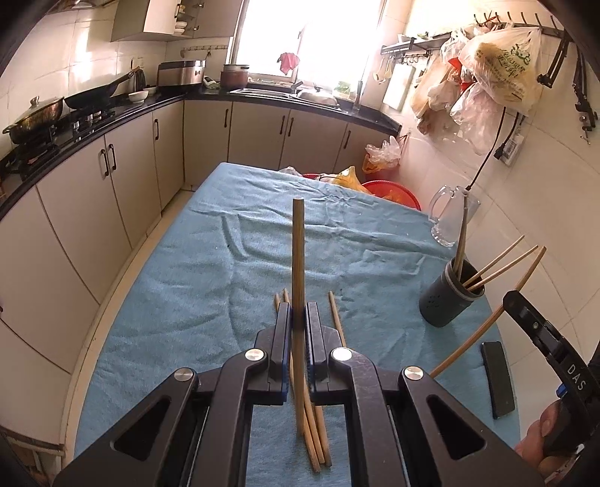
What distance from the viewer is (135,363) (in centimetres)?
19.4

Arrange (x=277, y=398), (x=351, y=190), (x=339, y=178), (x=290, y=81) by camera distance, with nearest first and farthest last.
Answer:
(x=277, y=398)
(x=351, y=190)
(x=339, y=178)
(x=290, y=81)

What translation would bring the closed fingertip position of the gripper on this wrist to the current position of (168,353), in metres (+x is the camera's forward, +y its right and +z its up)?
(0.087, -0.151, -0.087)

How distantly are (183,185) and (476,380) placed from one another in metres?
1.96

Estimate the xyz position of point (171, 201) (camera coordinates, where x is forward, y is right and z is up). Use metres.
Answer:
(1.544, -0.965, 0.368)

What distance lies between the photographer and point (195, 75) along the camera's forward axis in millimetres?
1081

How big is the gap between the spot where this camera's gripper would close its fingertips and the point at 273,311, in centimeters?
17.7

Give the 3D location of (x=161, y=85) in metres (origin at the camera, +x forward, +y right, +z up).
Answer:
(1.041, -0.912, 1.094)

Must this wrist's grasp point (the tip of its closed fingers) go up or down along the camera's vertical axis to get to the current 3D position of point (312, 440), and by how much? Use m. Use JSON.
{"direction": "down", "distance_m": 0.168}

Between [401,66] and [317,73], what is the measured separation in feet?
2.30

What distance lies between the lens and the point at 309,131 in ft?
4.34

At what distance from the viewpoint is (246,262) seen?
0.35 meters

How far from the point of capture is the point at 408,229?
531mm

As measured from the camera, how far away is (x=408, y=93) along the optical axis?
43.81 inches

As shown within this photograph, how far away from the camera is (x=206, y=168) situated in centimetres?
152.7

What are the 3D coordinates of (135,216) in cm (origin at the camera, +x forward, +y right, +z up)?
(104.3, -90.4, 18.3)

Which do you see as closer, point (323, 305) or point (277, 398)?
point (277, 398)

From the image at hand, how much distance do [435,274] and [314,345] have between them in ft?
1.48

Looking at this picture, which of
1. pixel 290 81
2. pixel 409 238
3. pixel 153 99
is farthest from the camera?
pixel 290 81

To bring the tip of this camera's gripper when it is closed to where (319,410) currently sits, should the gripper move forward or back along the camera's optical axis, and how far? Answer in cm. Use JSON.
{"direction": "forward", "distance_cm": 8.0}

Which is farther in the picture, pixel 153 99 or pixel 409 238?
pixel 153 99

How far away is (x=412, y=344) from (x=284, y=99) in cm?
146.6

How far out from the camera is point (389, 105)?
134.2 centimetres

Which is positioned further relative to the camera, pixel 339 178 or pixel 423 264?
pixel 339 178

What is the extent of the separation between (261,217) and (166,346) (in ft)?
0.95

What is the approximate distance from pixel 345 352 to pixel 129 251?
1.36 m

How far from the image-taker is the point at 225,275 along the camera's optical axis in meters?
0.32
